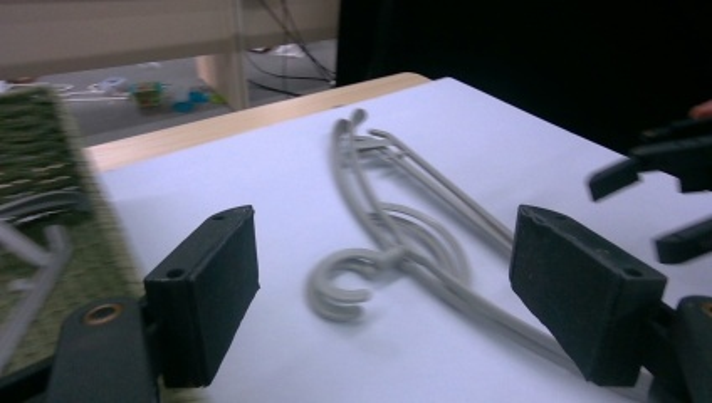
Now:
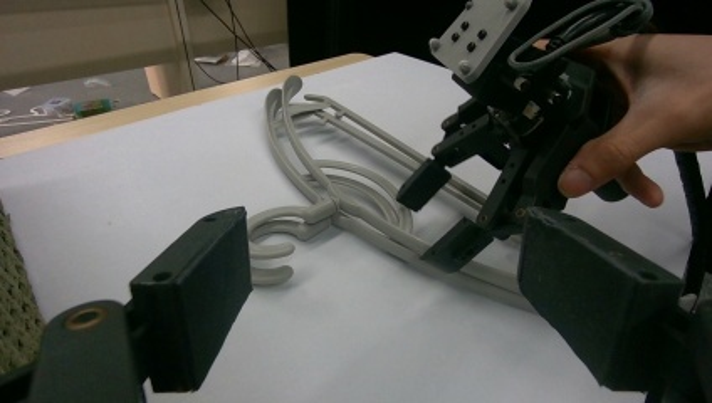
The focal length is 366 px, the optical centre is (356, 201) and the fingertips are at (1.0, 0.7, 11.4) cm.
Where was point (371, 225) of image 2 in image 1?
[433, 274]
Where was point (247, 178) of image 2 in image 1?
[319, 212]
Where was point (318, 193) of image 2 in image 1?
[383, 234]
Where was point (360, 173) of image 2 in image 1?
[421, 219]
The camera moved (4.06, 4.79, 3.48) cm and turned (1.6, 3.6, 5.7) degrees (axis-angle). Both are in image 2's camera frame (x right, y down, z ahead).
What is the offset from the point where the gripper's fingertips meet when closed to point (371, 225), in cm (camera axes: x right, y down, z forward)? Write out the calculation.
In image 1: (433, 274)
Lens distortion: small
Without the rotation = (433, 274) rotated by (-1.6, -3.6, -5.7) degrees = (417, 277)
Parallax in y = 277 - 225 = 52 px
Pixels from centre = 277 - 201 = 76 px
Depth = (focal length × move down - pixels from centre × move ahead) / parallax = (366 × 4.79 - 76 × 3.48) / 52 = (1753.14 - 264.48) / 52 = 1488.66 / 52 = 28.6 cm
Right of the camera = (x - centre x) × depth / focal length = (371 - 356) × 28.6 / 366 = 1.2 cm
Down from the camera = (y - centre y) × depth / focal length = (225 - 201) × 28.6 / 366 = 1.9 cm
From the fingertips = (right, down, depth) - fingertips = (1.2, 1.9, 28.6) - (1.0, 0.7, 11.4) = (0.2, 1.2, 17.2) cm
Would the fingertips close on that exact spot? no
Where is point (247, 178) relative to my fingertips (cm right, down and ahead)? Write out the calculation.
In image 1: (319, 212)
Lens distortion: small
Without the rotation = (319, 212) rotated by (-1.6, -3.6, -5.7) degrees = (297, 227)
Parallax in x = 297 - 247 = 50 px
Pixels from centre = 297 - 356 = -59 px
Depth = (focal length × move right - pixels from centre × move ahead) / parallax = (366 × 4.06 - (-59) × 3.48) / 50 = (1485.96 - (-205.32)) / 50 = 1691.28 / 50 = 33.8 cm
Right of the camera = (x - centre x) × depth / focal length = (247 - 356) × 33.8 / 366 = -10.1 cm
Down from the camera = (y - centre y) × depth / focal length = (178 - 201) × 33.8 / 366 = -2.1 cm
From the fingertips = (right, down, depth) - fingertips = (-10.1, -2.1, 33.8) - (1.0, 0.7, 11.4) = (-11.1, -2.8, 22.4) cm
Would the fingertips close on that exact spot? no
